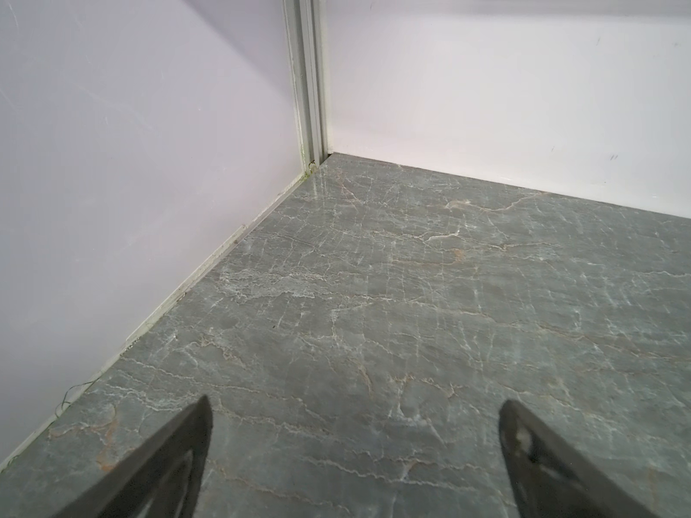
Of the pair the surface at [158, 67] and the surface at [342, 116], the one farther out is the surface at [342, 116].
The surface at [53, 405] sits 21 centimetres from the camera.
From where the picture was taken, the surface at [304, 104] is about 43 centimetres away.
